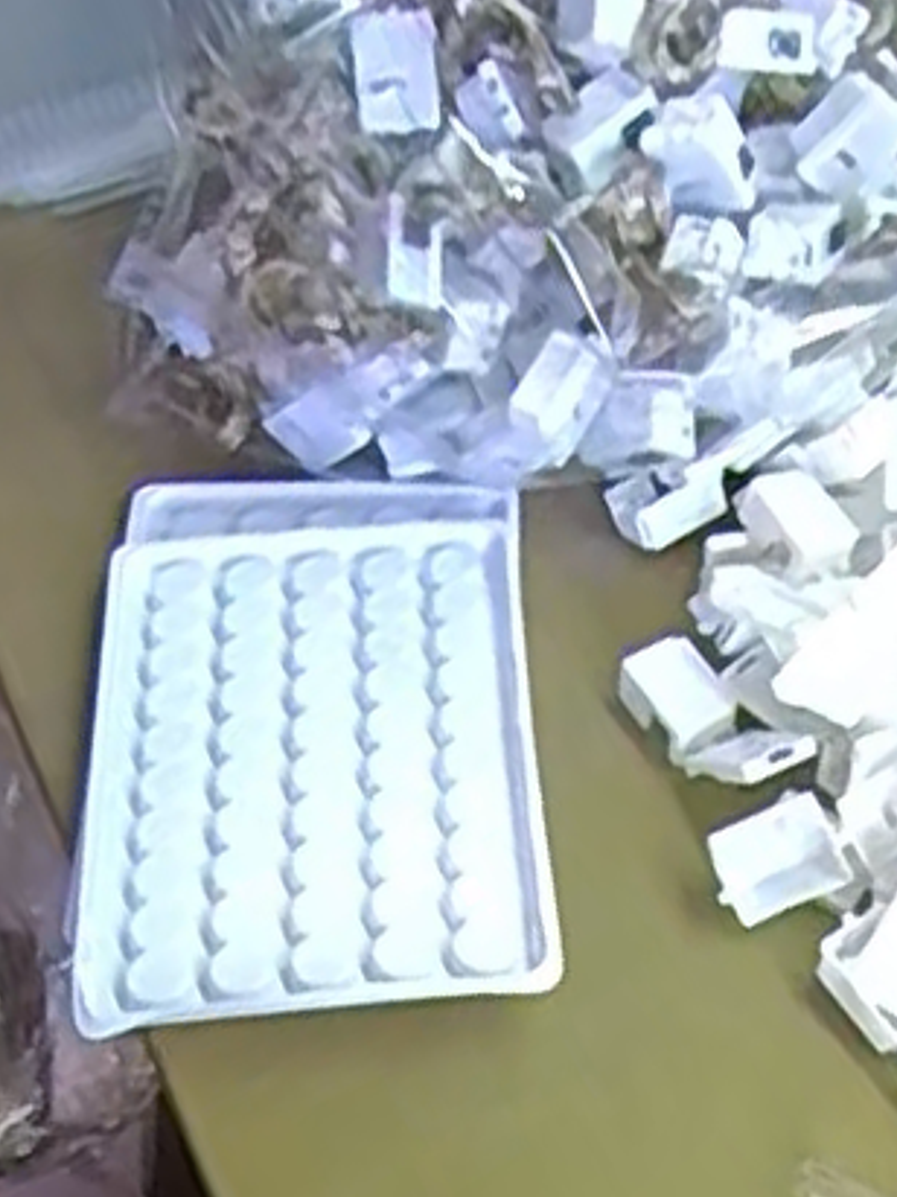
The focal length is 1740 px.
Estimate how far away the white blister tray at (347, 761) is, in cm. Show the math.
Edge pixels: (314, 480), (314, 1013)
Real size ~ 11.6 cm
Size in the image = 1013 - 480 = 533 px
Depth = focal length * real size / size in the image = 1740 * 11.6 / 533 = 37.9 cm
